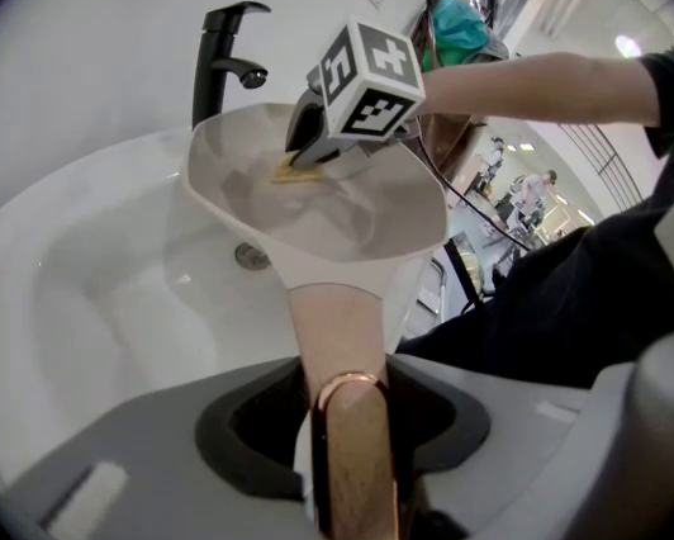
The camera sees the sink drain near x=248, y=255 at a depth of 29.6 cm.
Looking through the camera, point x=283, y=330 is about 25.6 cm away.
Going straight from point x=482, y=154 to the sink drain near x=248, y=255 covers 396.5 cm.
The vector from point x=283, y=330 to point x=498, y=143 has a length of 430.2 cm.
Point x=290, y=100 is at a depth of 34.9 cm.
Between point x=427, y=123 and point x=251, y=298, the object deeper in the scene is point x=427, y=123.
